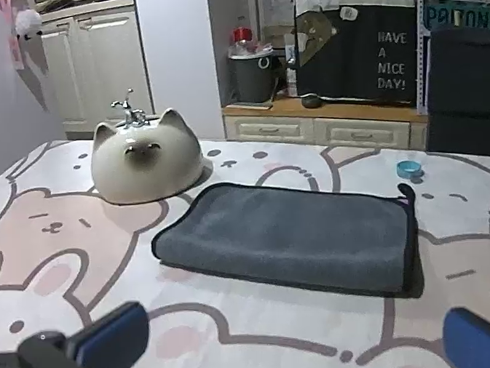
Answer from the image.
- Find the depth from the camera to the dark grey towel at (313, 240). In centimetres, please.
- 54 centimetres
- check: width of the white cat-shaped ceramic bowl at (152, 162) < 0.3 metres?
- yes
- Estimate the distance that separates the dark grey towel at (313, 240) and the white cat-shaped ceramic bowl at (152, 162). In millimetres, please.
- 270 millimetres
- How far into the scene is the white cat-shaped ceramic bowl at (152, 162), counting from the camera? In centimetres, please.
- 64 centimetres
